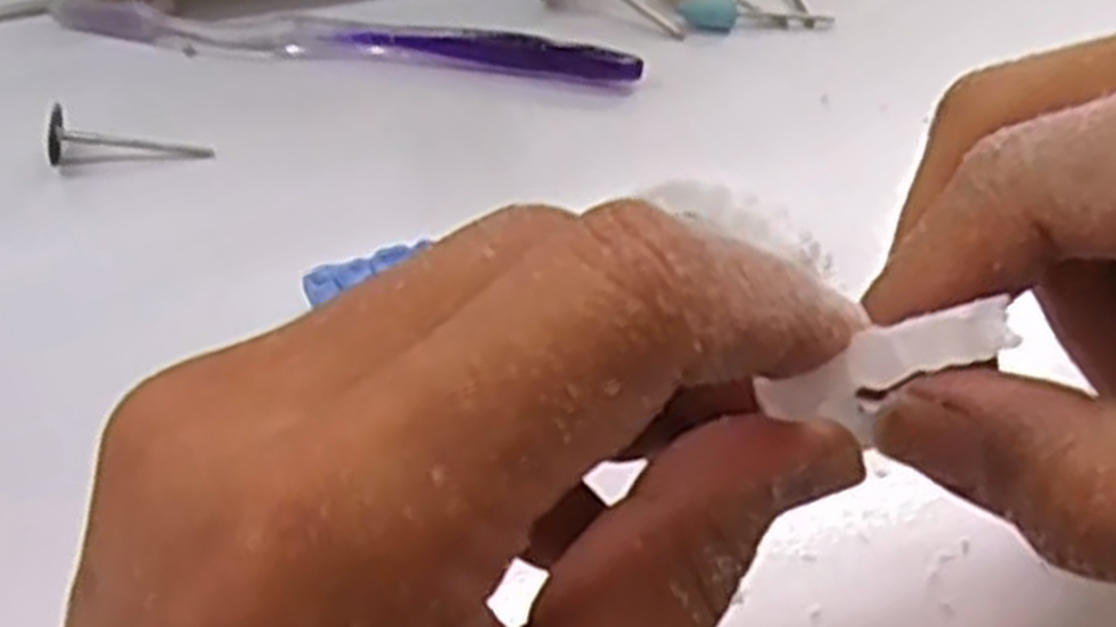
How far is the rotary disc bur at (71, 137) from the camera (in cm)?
32.6
